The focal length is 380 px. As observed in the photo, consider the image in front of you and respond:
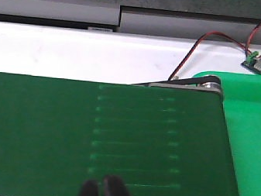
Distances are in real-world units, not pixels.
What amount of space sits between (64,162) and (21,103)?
83mm

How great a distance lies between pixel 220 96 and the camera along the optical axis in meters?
0.411

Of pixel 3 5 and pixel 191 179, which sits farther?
pixel 3 5

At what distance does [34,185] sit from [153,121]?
0.131 m

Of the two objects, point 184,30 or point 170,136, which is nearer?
point 170,136

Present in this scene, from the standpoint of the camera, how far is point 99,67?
1.724 feet

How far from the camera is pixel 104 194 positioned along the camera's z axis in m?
0.100

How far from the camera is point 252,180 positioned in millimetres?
419

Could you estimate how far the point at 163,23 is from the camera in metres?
0.578

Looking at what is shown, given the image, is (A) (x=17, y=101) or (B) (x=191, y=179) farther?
(A) (x=17, y=101)

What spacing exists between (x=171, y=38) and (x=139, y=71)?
0.093 m

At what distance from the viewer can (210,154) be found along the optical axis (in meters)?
0.356

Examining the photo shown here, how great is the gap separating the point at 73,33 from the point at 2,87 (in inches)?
8.27

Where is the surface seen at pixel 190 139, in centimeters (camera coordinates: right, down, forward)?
(5.6, 3.9, 36.7)

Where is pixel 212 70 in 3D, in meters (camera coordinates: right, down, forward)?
(0.113, -0.039, 0.545)

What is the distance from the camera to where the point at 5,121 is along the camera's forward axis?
1.168ft

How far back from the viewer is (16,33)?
0.557 m
